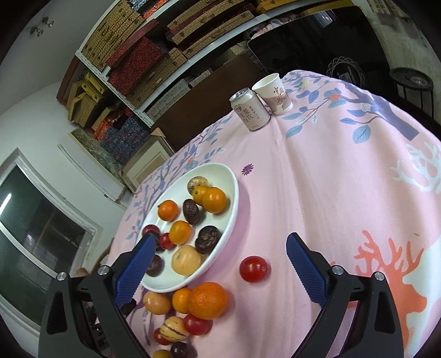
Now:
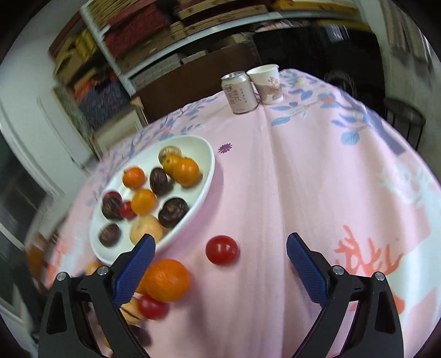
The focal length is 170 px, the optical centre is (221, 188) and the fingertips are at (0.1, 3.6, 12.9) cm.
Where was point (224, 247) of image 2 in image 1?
[255, 266]
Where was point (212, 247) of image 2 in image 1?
[245, 268]
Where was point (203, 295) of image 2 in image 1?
[241, 311]
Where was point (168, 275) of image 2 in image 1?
[207, 296]
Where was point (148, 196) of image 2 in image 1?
[184, 227]
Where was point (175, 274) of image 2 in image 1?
[213, 294]
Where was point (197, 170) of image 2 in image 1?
[224, 196]
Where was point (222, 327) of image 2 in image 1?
[258, 336]
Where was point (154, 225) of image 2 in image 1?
[192, 253]
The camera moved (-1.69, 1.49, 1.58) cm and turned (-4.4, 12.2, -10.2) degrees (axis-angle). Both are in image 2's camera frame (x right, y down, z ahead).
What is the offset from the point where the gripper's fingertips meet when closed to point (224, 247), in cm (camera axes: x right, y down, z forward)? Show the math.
In image 1: (255, 266)
Lens distortion: too large to triangulate
Depth by eye ≈ 14.5 cm
Right of the camera ≈ 0.3 cm
Down from the camera ≈ 5.3 cm
Offset = (right, down, depth) - fingertips = (0.3, 5.3, 14.5) - (0.1, 3.6, 12.9) = (0.2, 1.7, 1.6) cm
Between the fingers? no
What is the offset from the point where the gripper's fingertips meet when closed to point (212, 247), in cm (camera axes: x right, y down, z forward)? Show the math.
In image 1: (245, 268)
Lens distortion: small
With the camera's turn undone = (245, 268) rotated by (4.4, -12.2, 10.2) degrees = (196, 252)
Parallax in x = 196 - 212 = -16 px
Pixels from centre = 196 - 221 = -25 px
Depth = (focal length * move right - pixels from centre * move ahead) / parallax = (170 * (-1.69) - (-25) * 1.58) / (-16) = (-287.3 - (-39.5)) / (-16) = -247.8 / (-16) = 15.5 cm
Right of the camera ≈ -0.9 cm
Down from the camera ≈ 5.7 cm
Offset = (right, down, depth) - fingertips = (-0.9, 5.7, 15.5) - (0.1, 3.6, 12.9) = (-1.0, 2.1, 2.6) cm
Between the fingers? no
